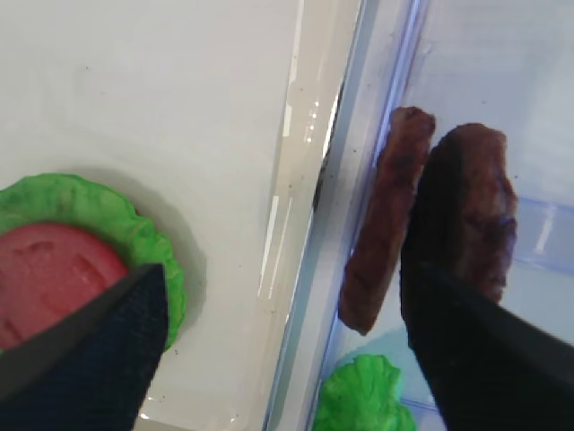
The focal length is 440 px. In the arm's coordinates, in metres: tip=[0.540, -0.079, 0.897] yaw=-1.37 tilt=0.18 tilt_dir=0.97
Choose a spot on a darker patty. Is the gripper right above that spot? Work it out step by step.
Darker patty: at (481, 207)
Where the gripper would land: (313, 198)
Gap right in the picture ≈ 0.055 m
Gap up in the picture ≈ 0.020 m, after correcting for the viewing angle (in raw pixels, the point is below the landing spot)
Picture right, in the arm's axes = (cos(yaw), sin(yaw)) = (cos(-1.37), sin(-1.37)) = (0.199, -0.980)
Picture up, in the arm's axes = (-sin(yaw), cos(yaw)) = (0.980, 0.199)
Move = gap right × picture right + gap up × picture up = 0.055 × (0.199, -0.980) + 0.020 × (0.980, 0.199) = (0.031, -0.050) m
New position = tip + move = (0.540, -0.079) + (0.031, -0.050) = (0.571, -0.129) m
Length of the move = √(0.031² + (-0.050)²) = 0.059 m
Lined up (within 0.02 m)? 0.059 ≥ 0.02, so no
